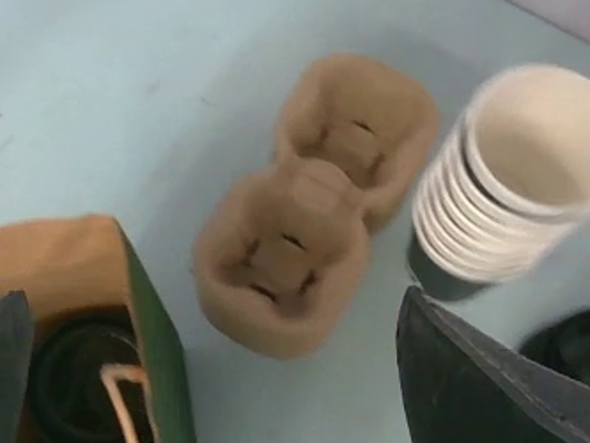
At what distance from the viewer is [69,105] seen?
675 millimetres

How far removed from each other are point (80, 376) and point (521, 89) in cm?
30.2

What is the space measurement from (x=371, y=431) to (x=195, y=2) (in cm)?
42.2

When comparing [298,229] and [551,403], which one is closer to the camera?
[551,403]

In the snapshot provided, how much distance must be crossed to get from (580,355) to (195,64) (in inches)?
15.82

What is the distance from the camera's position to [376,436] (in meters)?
0.583

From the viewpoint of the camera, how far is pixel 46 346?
1.478 feet

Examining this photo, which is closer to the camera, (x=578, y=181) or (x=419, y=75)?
(x=578, y=181)

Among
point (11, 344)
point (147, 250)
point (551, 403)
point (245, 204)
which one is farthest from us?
point (147, 250)

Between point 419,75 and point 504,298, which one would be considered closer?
point 504,298

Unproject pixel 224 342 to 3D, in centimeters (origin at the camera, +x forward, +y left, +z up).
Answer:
(60.3, 5.7, -9.6)

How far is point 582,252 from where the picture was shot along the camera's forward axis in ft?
2.132

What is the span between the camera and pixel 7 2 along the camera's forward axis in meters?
0.715

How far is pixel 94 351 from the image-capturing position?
1.479ft

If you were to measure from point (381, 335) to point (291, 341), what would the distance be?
4.91 inches

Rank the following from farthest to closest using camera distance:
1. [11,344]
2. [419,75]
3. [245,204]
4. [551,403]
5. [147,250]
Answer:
[419,75], [147,250], [245,204], [11,344], [551,403]

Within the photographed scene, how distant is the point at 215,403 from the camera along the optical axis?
58.4cm

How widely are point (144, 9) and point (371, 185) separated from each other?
30.6 cm

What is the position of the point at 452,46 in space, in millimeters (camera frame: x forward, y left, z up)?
(720, -143, 160)

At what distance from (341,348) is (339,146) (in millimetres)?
158

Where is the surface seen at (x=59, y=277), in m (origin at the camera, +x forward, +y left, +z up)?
(0.401, 0.127, -0.030)

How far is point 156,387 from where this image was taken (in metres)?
0.360

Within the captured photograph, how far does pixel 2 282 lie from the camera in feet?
1.256
